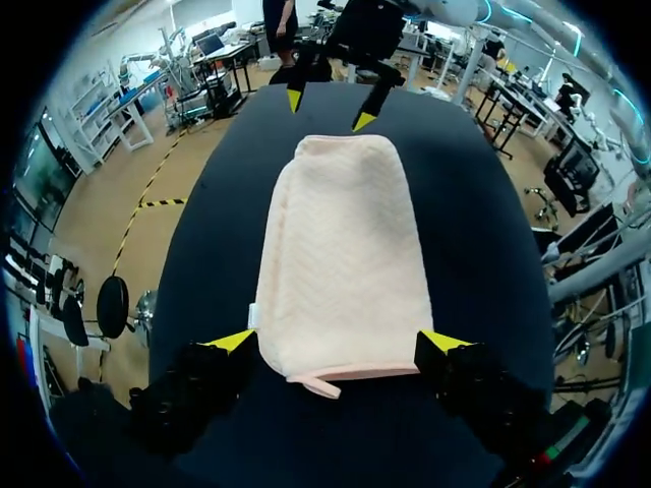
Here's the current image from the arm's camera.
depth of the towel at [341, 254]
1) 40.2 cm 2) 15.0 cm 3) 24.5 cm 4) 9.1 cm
3)
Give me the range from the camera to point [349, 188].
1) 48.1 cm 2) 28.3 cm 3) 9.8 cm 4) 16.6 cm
2)
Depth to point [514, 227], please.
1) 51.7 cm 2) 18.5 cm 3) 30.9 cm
3)
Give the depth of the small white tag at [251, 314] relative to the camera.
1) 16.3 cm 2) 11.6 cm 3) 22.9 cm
3)
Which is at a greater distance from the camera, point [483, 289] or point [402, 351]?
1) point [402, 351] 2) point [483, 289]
2)
